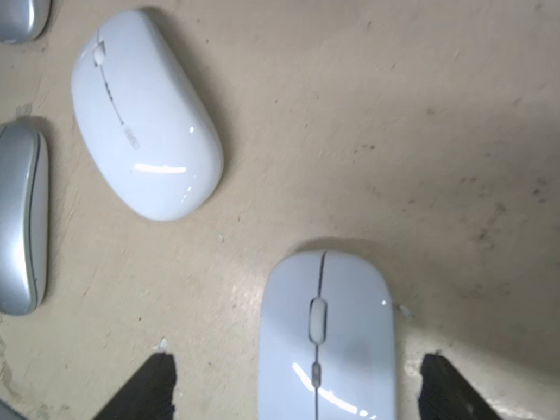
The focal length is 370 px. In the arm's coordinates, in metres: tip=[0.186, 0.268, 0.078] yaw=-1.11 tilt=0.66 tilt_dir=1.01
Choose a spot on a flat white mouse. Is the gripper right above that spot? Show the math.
Flat white mouse: pixel (326, 373)
Where the gripper would land: (347, 322)
Offset right in the image ≈ -0.008 m
Offset up in the image ≈ -0.017 m
Image right, in the arm's axes = (cos(yaw), sin(yaw)) = (cos(-1.11), sin(-1.11)) = (0.445, -0.896)
Image up, in the arm's axes = (-sin(yaw), cos(yaw)) = (0.896, 0.445)
Move = offset right × image right + offset up × image up = -0.008 × (0.445, -0.896) + (-0.017) × (0.896, 0.445) = (-0.019, 0.000) m
Target = tip + move = (0.186, 0.268) + (-0.019, 0.000) = (0.167, 0.268) m
Length of the move = √((-0.019)² + 0.000²) = 0.019 m
Lined up (within 0.02 m)? 0.019 < 0.02, so yes
